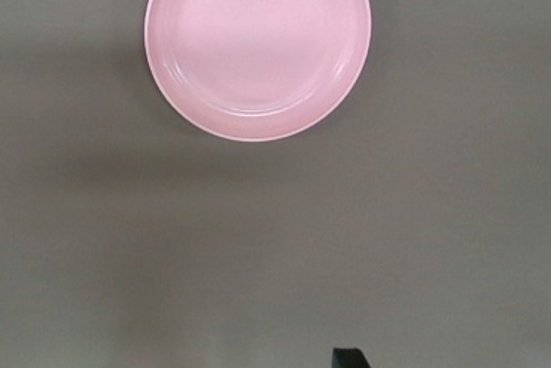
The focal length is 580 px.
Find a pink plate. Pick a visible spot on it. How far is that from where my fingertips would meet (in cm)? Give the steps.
Where the fingertips would meet: pixel (163, 361), depth ~ 16.4 cm
Pink plate: pixel (259, 9), depth ~ 51.7 cm
Forward = object depth - fingertip depth = 51.7 - 16.4 = 35.3 cm
Right of the fingertips ~ 6.4 cm
Down from the fingertips ~ -18.2 cm
Distance = sqrt(forward**2 + right**2 + down**2) = sqrt(35.3**2 + 6.4**2 + (-18.2)**2) = 40.2 cm
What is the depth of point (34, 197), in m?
0.58
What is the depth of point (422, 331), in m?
0.67
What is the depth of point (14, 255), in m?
0.60
